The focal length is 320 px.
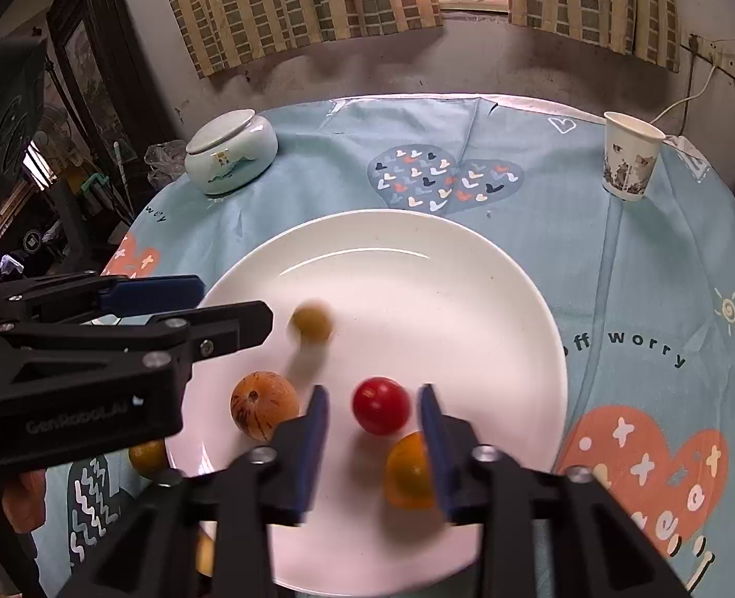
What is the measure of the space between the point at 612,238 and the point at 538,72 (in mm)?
775

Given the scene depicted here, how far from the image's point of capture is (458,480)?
6.9 centimetres

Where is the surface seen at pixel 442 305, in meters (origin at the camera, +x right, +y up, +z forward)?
(0.051, -0.004, 0.213)

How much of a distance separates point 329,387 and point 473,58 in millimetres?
956

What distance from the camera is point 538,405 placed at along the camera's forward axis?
14.4cm

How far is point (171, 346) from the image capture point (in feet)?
0.253

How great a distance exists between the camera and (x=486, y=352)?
186mm

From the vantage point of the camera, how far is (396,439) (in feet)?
0.557

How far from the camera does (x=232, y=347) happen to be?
0.108 meters

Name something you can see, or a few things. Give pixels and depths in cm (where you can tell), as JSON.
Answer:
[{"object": "red fruit", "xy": [382, 406], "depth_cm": 15.5}, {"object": "orange fruit", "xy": [408, 473], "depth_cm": 12.9}, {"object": "white plate", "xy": [483, 286], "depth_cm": 20.4}, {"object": "paper cup", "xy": [630, 156]}, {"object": "lidded ceramic jar", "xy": [231, 151], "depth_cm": 34.6}, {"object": "striped orange-brown fruit", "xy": [263, 404], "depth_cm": 16.3}]

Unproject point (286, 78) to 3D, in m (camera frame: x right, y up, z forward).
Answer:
(-0.291, 0.789, 0.918)

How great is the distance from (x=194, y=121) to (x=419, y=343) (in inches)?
60.54

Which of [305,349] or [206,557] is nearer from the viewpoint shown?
[206,557]

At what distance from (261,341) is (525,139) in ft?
1.240

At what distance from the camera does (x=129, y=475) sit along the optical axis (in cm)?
17.8

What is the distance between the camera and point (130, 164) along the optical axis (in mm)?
1159

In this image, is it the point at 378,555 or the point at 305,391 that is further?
the point at 305,391

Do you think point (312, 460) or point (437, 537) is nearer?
point (312, 460)
